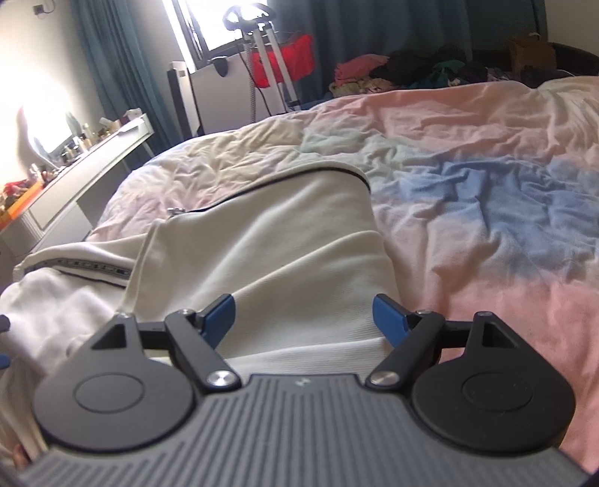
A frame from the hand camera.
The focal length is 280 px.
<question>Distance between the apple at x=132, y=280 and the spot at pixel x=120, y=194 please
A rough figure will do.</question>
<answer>I can't answer that: there isn't an apple in the photo.</answer>
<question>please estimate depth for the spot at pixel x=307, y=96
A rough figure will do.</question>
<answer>Around 140 centimeters.</answer>
